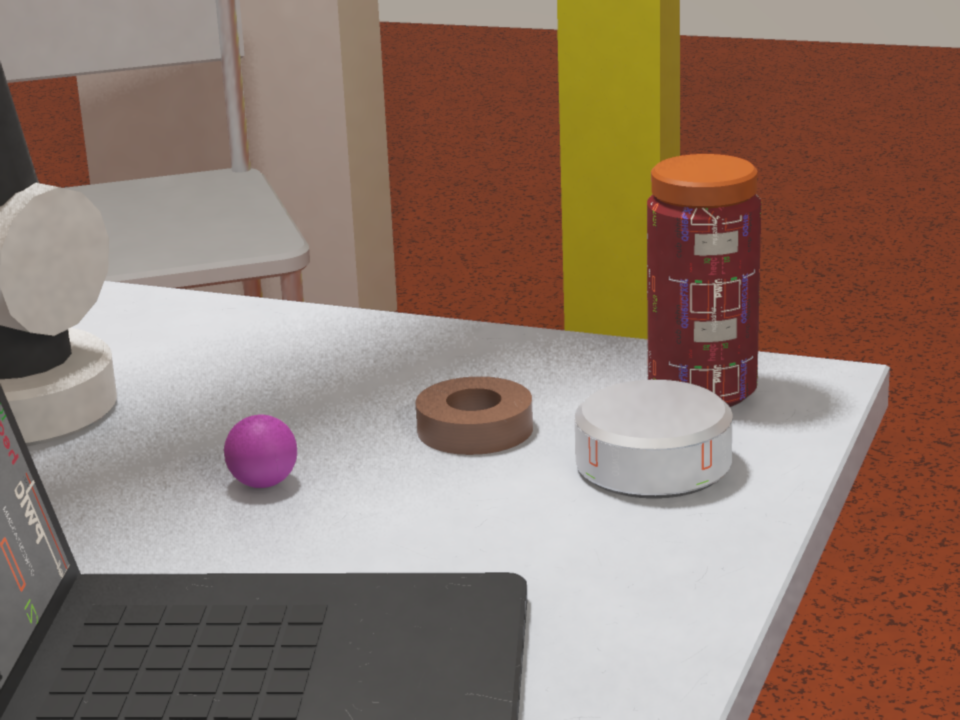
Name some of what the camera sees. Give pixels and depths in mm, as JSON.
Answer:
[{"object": "jar", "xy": [704, 274], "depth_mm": 1014}]

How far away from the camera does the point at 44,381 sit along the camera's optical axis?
3.423 feet

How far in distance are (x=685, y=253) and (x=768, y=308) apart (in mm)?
2329

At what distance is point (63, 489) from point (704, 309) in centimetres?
37.1

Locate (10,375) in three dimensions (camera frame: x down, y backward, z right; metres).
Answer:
(0.009, -1.048, -0.272)

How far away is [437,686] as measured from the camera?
77.4 centimetres

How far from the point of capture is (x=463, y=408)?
1053 millimetres

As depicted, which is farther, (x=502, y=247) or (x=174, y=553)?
(x=502, y=247)

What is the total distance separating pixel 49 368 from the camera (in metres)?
1.06

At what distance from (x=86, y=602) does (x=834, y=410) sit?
0.45m

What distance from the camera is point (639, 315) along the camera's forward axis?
10.378 ft

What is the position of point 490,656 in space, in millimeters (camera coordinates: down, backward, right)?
(130, -794, 5)

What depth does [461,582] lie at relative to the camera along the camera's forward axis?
855mm

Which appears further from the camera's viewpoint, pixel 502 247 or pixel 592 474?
pixel 502 247

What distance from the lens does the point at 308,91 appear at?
121.29 inches

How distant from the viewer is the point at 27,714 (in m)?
0.77

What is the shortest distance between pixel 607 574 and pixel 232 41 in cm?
181.3

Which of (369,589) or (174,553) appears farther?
(174,553)
